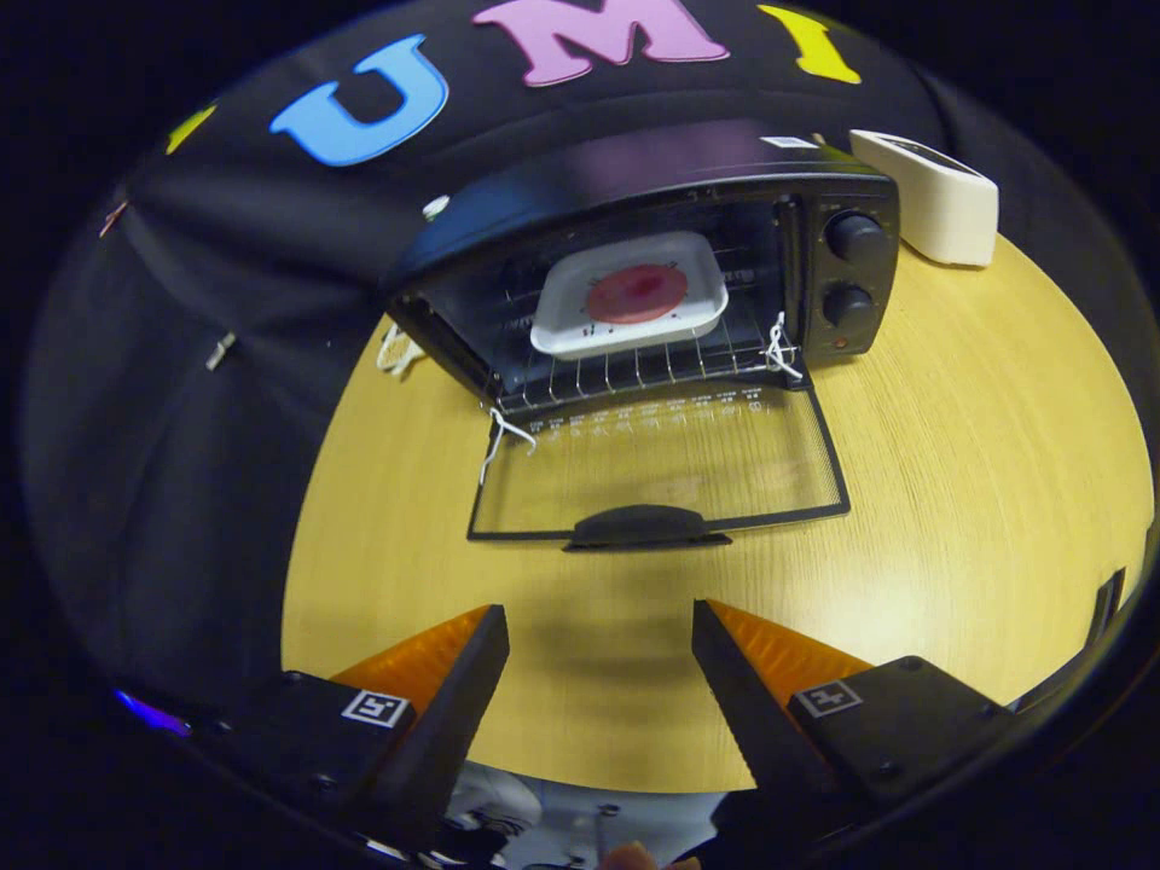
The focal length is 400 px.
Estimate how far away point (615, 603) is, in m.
0.263
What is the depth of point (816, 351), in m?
0.262
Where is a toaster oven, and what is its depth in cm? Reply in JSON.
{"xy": [650, 266], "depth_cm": 31.3}
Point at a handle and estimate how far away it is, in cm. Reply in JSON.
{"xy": [647, 527], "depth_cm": 26.6}
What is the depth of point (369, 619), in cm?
33.7
